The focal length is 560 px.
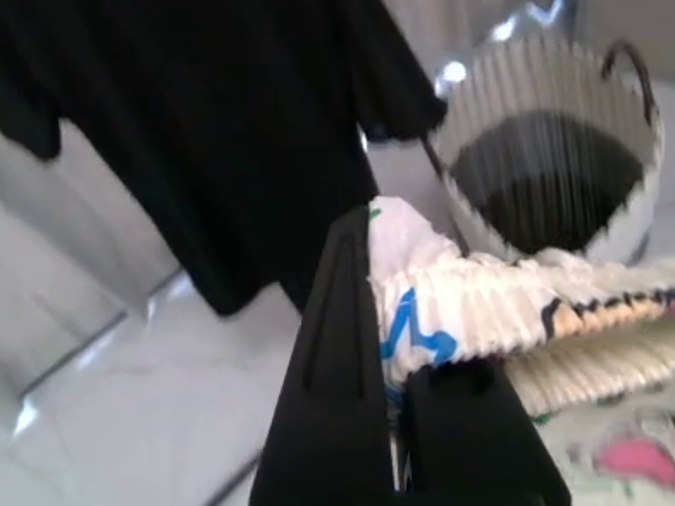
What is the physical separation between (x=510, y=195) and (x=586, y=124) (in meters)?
0.250

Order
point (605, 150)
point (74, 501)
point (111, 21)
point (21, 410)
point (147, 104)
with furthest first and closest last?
point (21, 410), point (74, 501), point (605, 150), point (147, 104), point (111, 21)

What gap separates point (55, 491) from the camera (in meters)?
1.222

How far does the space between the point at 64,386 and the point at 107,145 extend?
981mm

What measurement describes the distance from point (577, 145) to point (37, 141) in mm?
935

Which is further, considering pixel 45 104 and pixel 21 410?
pixel 21 410

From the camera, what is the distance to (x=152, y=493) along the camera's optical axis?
1.153m

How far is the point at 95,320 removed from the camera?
1456 mm

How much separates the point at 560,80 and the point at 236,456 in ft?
3.161

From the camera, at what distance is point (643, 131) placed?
0.799m

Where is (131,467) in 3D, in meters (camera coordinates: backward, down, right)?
(-1.205, 0.463, -0.444)

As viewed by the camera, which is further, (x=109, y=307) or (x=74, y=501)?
(x=109, y=307)

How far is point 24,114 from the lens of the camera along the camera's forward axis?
0.624 m

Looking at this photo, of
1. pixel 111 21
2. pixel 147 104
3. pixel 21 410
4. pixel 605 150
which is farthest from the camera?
pixel 21 410

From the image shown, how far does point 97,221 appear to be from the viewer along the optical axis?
4.352 ft

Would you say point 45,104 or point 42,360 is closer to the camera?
point 45,104

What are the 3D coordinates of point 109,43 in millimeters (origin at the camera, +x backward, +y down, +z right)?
(-529, -203, -221)

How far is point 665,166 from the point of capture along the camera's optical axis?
1296 mm

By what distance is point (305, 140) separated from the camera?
1.984ft

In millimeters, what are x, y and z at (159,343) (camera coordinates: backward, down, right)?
(-1405, 227, -449)

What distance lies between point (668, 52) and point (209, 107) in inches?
52.46

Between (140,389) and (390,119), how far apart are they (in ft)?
3.412

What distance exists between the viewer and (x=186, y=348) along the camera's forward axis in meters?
1.367
